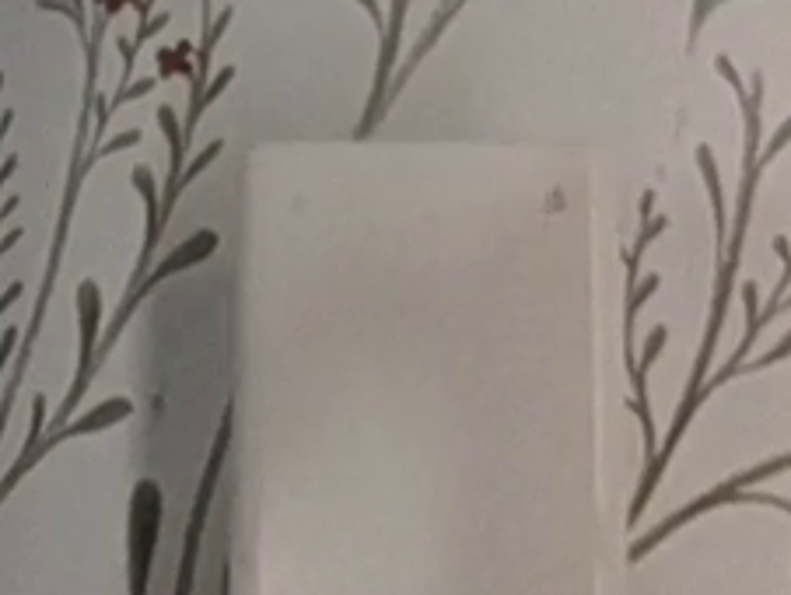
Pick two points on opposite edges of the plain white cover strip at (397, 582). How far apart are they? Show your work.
Real size ~ 2.8 cm
Edges: (231, 579), (619, 587)
Size in pixels = sqrt((619 - 231)**2 + (587 - 579)**2) = 388 px
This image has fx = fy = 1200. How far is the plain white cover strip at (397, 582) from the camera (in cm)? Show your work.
Depth = focal length * real size / size in pixels = 1200 * 2.8 / 388 = 8.7 cm
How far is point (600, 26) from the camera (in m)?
0.115
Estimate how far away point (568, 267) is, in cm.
8.6
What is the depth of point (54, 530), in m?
0.107
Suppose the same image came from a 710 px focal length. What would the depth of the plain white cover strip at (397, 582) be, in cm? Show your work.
Depth = focal length * real size / size in pixels = 710 * 2.8 / 388 = 5.1 cm
